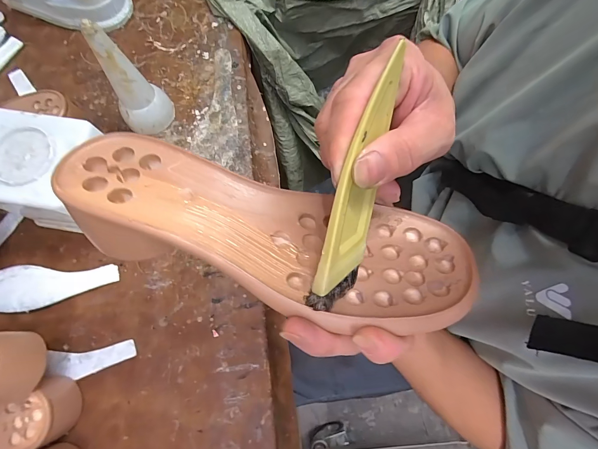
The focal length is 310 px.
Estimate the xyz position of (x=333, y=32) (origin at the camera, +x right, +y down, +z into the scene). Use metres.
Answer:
(0.070, -0.386, 0.617)

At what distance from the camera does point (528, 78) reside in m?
0.234

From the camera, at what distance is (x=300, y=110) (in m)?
0.625

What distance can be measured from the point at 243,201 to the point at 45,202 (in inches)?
9.58

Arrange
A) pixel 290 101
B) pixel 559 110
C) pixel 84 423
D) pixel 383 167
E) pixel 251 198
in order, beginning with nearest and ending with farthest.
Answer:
pixel 383 167
pixel 251 198
pixel 559 110
pixel 84 423
pixel 290 101

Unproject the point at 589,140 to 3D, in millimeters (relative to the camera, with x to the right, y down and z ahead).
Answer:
(185, -54, 195)

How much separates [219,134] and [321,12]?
1.075 ft

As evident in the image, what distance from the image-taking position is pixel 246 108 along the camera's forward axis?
1.501 ft

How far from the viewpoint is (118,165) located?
181mm

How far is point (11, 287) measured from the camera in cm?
38.3

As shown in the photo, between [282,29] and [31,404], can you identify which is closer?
[31,404]

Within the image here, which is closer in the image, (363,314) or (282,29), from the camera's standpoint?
(363,314)

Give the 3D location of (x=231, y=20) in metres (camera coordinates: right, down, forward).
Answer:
(-0.107, -0.325, 0.487)

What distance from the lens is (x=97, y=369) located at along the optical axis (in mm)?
366

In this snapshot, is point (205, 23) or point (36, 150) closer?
point (36, 150)

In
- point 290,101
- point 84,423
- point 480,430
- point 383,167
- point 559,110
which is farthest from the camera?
point 290,101

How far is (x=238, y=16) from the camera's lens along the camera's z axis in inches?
18.96

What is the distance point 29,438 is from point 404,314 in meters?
0.403

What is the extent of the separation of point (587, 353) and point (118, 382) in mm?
441

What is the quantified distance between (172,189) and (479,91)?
0.275 meters

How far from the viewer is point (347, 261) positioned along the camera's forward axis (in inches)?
6.62

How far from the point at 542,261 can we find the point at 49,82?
65.6 cm

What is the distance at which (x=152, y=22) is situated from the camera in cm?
49.7
